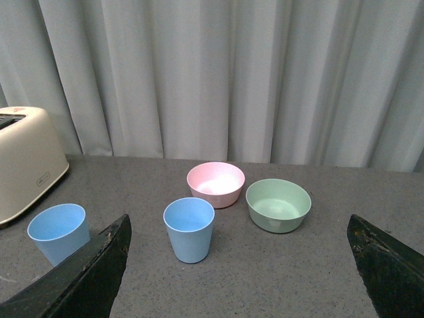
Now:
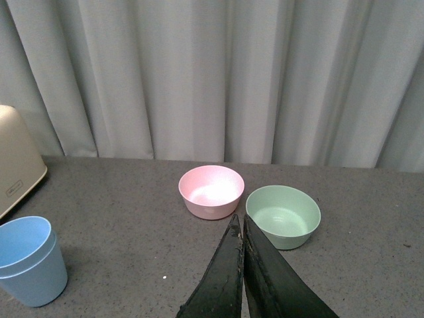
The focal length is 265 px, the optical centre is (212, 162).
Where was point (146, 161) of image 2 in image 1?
[157, 160]
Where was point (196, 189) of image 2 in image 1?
[202, 182]
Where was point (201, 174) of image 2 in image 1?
[206, 169]
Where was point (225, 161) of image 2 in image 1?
[228, 160]
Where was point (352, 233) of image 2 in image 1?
[340, 221]
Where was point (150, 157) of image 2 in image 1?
[160, 156]
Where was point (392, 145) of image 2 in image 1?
[380, 146]
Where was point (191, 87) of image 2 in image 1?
[198, 93]
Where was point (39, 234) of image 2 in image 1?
[70, 212]
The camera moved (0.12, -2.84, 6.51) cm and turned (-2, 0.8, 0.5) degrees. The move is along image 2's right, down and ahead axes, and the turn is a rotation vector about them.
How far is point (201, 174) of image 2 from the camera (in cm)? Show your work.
In image 1: (206, 169)
Lens distortion: small
With the camera's turn undone = (206, 169) rotated by (2, -0.8, -0.5) degrees = (202, 160)
Disparity in y = 160 - 174 = -14 px
Pixels from centre = 160 - 162 = -2 px
Depth = (focal length * move down - pixels from centre * move ahead) / disparity = (265 * (-2.84) - (-2) * 6.51) / (-14) = (-752.6 - (-13.02)) / (-14) = -739.58 / (-14) = 52.8 cm
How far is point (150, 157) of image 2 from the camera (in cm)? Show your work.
In image 1: (160, 156)
Lens distortion: small
With the camera's turn undone = (160, 156) rotated by (2, -0.8, -0.5) degrees = (156, 147)
Disparity in y = 147 - 157 = -10 px
Pixels from centre = 147 - 162 = -15 px
Depth = (focal length * move down - pixels from centre * move ahead) / disparity = (265 * (-2.84) - (-15) * 6.51) / (-10) = (-752.6 - (-97.65)) / (-10) = -654.95 / (-10) = 65.5 cm
